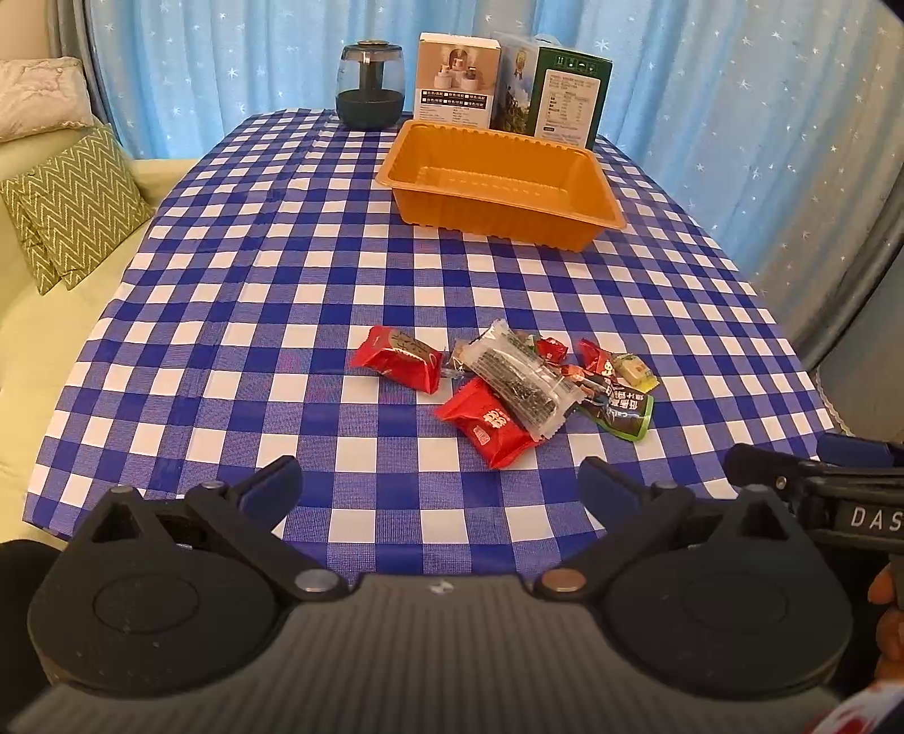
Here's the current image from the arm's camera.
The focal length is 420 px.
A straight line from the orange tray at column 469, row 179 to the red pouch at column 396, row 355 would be 14 inches long.
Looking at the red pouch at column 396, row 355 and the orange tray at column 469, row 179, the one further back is the orange tray.
